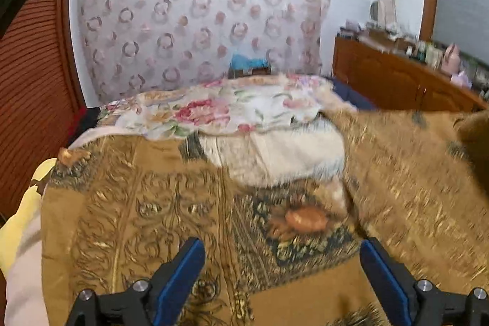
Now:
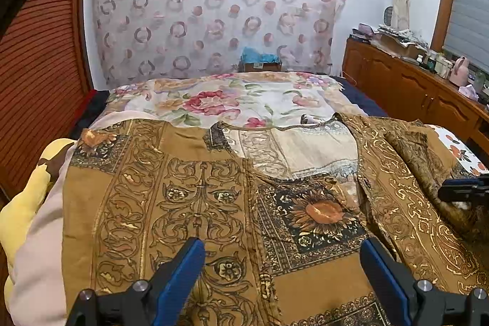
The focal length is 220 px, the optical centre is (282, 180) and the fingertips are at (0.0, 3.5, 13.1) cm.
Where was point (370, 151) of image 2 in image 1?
[358, 148]
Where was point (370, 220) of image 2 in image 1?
[358, 225]
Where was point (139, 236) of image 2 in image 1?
[111, 255]
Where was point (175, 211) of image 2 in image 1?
[147, 227]
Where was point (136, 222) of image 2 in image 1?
[108, 240]
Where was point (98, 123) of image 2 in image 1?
[77, 142]
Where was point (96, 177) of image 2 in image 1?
[70, 197]
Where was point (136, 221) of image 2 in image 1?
[108, 240]
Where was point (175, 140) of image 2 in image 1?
[149, 154]
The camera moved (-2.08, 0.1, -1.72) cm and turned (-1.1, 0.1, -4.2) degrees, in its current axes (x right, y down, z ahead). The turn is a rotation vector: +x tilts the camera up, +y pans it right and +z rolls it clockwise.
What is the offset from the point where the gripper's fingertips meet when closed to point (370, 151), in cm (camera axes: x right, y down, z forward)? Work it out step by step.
In image 1: (358, 148)
Lens distortion: too large to triangulate
Depth ≈ 26.9 cm
Right of the camera ≈ 11.5 cm
Down from the camera ≈ -3.9 cm
From the fingertips = (right, down, depth) - fingertips = (11.5, -3.9, 26.9) - (0.0, 3.5, 13.1) = (11.5, -7.4, 13.8) cm
Would closing now pinch that exact spot? no
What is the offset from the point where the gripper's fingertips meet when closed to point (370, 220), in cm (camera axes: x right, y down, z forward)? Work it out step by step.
In image 1: (358, 225)
Lens distortion: too large to triangulate
Depth ≈ 18.0 cm
Right of the camera ≈ 7.7 cm
Down from the camera ≈ 3.5 cm
From the fingertips = (right, down, depth) - fingertips = (7.7, 3.5, 18.0) - (0.0, 3.5, 13.1) = (7.7, 0.0, 4.9) cm
Would closing now pinch that exact spot? no
